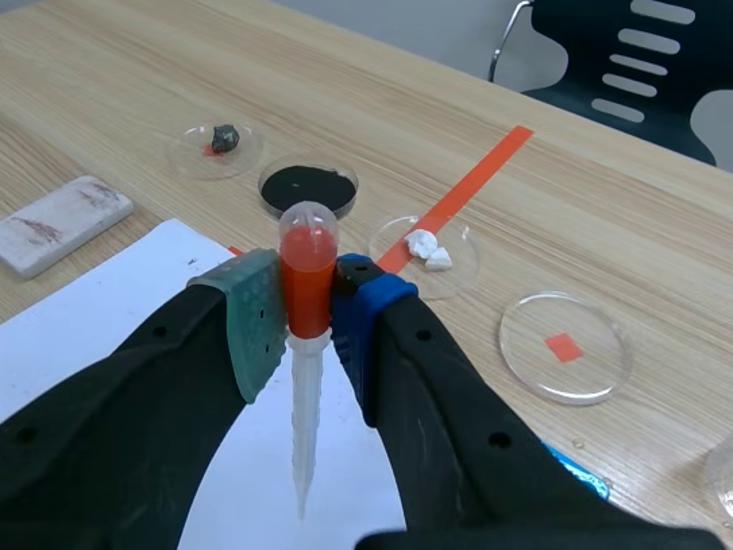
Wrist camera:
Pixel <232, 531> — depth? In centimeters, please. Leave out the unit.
29.0
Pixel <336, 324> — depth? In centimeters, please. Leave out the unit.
11.8
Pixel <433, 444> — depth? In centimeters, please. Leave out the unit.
7.2
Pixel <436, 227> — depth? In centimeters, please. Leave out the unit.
45.2
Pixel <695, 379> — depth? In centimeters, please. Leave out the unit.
36.5
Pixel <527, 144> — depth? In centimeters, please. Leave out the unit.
53.6
